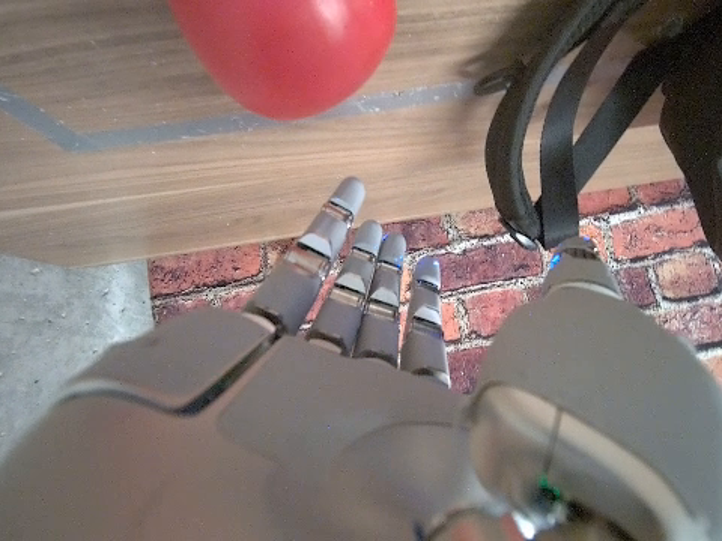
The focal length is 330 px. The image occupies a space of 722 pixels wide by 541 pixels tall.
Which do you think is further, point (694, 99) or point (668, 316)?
point (668, 316)

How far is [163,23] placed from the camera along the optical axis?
0.610 ft

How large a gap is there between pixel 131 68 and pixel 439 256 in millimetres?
389

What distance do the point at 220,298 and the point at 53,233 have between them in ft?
0.595

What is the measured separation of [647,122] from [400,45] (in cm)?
26.6

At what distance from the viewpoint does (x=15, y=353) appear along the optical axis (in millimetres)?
436

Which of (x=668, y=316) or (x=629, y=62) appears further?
(x=668, y=316)

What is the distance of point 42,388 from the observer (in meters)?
0.457

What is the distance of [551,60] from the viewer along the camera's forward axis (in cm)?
17.4

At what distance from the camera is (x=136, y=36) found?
0.192 meters

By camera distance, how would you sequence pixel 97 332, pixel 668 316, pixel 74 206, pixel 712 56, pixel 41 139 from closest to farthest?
pixel 712 56
pixel 41 139
pixel 74 206
pixel 668 316
pixel 97 332

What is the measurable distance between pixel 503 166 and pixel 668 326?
0.424 m

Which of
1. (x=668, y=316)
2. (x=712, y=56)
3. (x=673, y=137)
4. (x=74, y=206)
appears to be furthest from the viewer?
(x=668, y=316)

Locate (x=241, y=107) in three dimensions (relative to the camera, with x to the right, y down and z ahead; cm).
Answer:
(-7.9, -10.2, 24.6)

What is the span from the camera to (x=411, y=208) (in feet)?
1.486

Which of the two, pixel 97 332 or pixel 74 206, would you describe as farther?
pixel 97 332

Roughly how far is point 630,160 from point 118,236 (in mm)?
623

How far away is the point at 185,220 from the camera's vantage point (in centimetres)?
40.6

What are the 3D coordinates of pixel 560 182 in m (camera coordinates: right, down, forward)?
(0.150, -0.061, 0.232)

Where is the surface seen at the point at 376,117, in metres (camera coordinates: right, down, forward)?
(0.015, -0.111, 0.267)

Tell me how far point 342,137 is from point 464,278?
0.943 ft

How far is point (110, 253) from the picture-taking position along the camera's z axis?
476 millimetres

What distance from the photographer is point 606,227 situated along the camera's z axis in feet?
1.507
